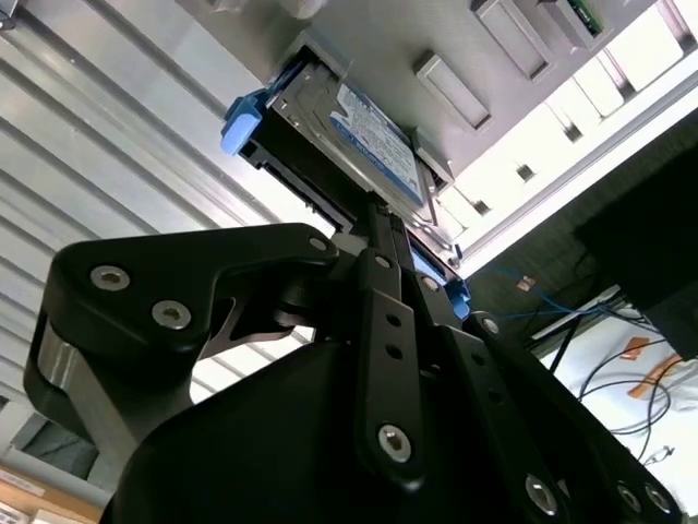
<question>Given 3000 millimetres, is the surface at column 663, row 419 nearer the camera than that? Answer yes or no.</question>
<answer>yes</answer>
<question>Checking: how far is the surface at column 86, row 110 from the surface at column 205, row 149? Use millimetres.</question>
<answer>85</answer>
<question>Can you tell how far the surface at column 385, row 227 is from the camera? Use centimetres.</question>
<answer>15</answer>
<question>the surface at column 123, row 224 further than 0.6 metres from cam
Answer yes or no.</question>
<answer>no</answer>
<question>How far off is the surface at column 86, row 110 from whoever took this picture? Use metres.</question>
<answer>0.30</answer>
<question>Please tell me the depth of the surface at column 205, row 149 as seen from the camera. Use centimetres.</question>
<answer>31</answer>
